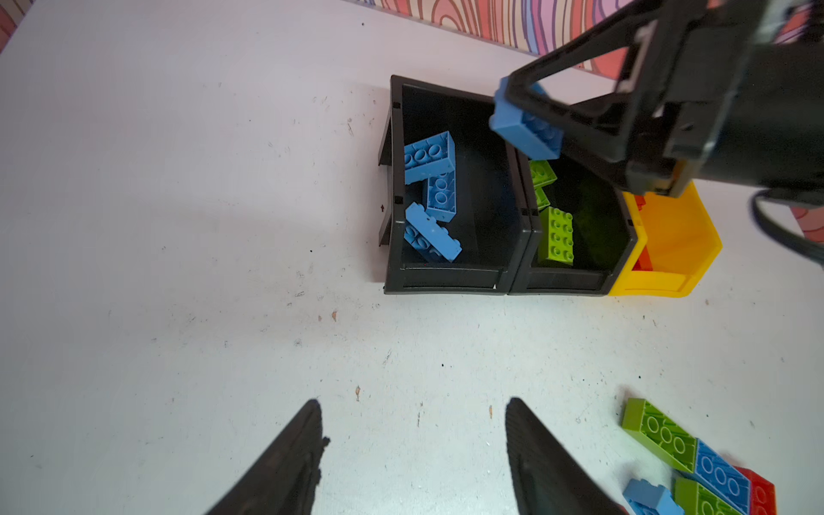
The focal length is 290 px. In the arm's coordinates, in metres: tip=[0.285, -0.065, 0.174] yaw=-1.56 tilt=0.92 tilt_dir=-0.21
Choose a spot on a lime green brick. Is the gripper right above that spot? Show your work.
Lime green brick: at (696, 499)
Going straight down, the gripper lands at: (357, 402)
Error right in the picture ≈ 0.311 m
Error up in the picture ≈ -0.080 m
Picture right, in the arm's axes = (cos(yaw), sin(yaw)) = (cos(-1.56), sin(-1.56)) = (0.011, -1.000)
Picture up, in the arm's axes = (-sin(yaw), cos(yaw)) = (1.000, 0.011)
Move = error right × picture right + error up × picture up = 0.311 × (0.011, -1.000) + (-0.080) × (1.000, 0.011) = (-0.077, -0.312) m
Target = tip + move = (0.285, -0.065) + (-0.077, -0.312) = (0.208, -0.377) m
Distance to move = √((-0.077)² + (-0.312)²) = 0.321 m
Lined up (within 0.02 m)? 0.321 ≥ 0.02, so no
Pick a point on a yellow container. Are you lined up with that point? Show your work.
Yellow container: at (676, 231)
Going straight down, the gripper lands at: (357, 402)
Error right in the picture ≈ 0.363 m
Error up in the picture ≈ 0.169 m
Picture right, in the arm's axes = (cos(yaw), sin(yaw)) = (cos(-1.56), sin(-1.56)) = (0.011, -1.000)
Picture up, in the arm's axes = (-sin(yaw), cos(yaw)) = (1.000, 0.011)
Move = error right × picture right + error up × picture up = 0.363 × (0.011, -1.000) + 0.169 × (1.000, 0.011) = (0.173, -0.361) m
Target = tip + move = (0.285, -0.065) + (0.173, -0.361) = (0.458, -0.426) m
Distance to move = √(0.173² + (-0.361)²) = 0.400 m
Lined up (within 0.02 m)? 0.400 ≥ 0.02, so no
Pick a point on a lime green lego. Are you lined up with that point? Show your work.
Lime green lego: at (648, 424)
Going straight down, the gripper lands at: (357, 402)
Error right in the picture ≈ 0.278 m
Error up in the picture ≈ -0.023 m
Picture right, in the arm's axes = (cos(yaw), sin(yaw)) = (cos(-1.56), sin(-1.56)) = (0.011, -1.000)
Picture up, in the arm's axes = (-sin(yaw), cos(yaw)) = (1.000, 0.011)
Move = error right × picture right + error up × picture up = 0.278 × (0.011, -1.000) + (-0.023) × (1.000, 0.011) = (-0.020, -0.278) m
Target = tip + move = (0.285, -0.065) + (-0.020, -0.278) = (0.265, -0.343) m
Distance to move = √((-0.020)² + (-0.278)²) = 0.279 m
Lined up (within 0.02 m)? 0.279 ≥ 0.02, so no
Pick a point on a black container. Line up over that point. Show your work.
Black container: at (490, 226)
Going straight down, the gripper lands at: (357, 402)
Error right in the picture ≈ 0.119 m
Error up in the picture ≈ 0.151 m
Picture right, in the arm's axes = (cos(yaw), sin(yaw)) = (cos(-1.56), sin(-1.56)) = (0.011, -1.000)
Picture up, in the arm's axes = (-sin(yaw), cos(yaw)) = (1.000, 0.011)
Move = error right × picture right + error up × picture up = 0.119 × (0.011, -1.000) + 0.151 × (1.000, 0.011) = (0.152, -0.117) m
Target = tip + move = (0.285, -0.065) + (0.152, -0.117) = (0.437, -0.182) m
Distance to move = √(0.152² + (-0.117)²) = 0.192 m
Lined up before moving (within 0.02 m)? 0.192 ≥ 0.02, so no
